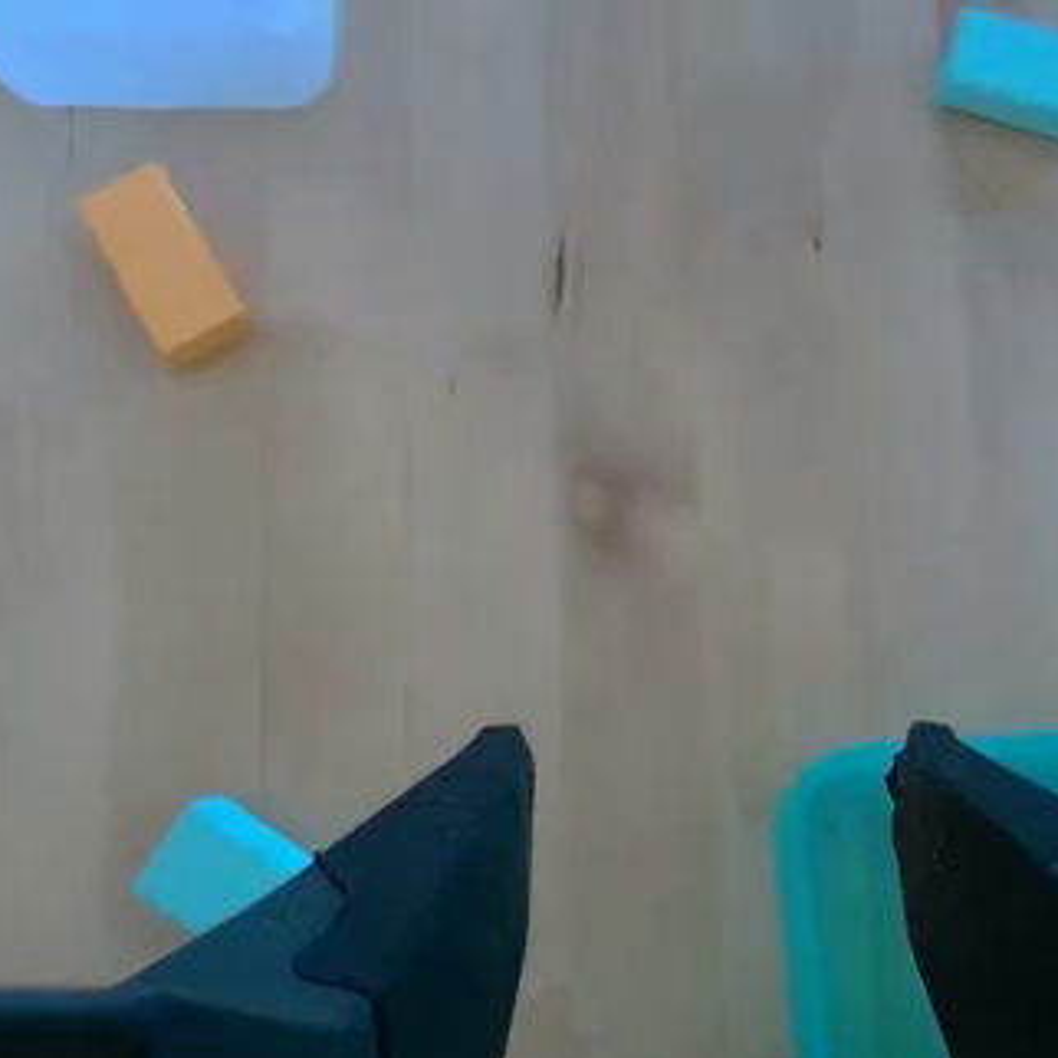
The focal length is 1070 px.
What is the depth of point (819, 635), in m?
0.352
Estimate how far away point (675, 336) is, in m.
0.363
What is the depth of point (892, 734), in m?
0.349
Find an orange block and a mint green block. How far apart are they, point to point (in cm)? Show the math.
Orange block: at (149, 241), depth ≈ 33.7 cm
Mint green block: at (1033, 80), depth ≈ 37.6 cm
Difference in the image plane ≈ 30.6 cm
Depth difference = 37.6 - 33.7 = 3.9 cm
Distance = √(difference in the image plane² + depth difference²) = √(30.6² + 3.9²) = 30.8 cm
